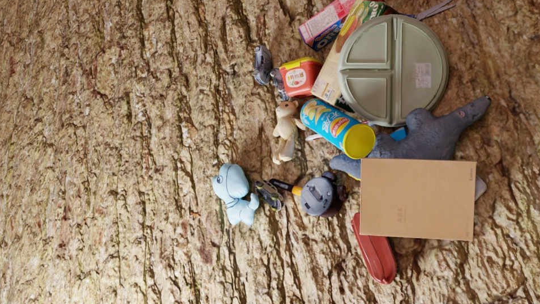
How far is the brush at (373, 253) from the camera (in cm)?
101.1
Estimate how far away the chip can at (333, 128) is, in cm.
108.9
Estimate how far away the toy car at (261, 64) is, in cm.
130.4
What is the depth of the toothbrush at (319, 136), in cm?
115.7
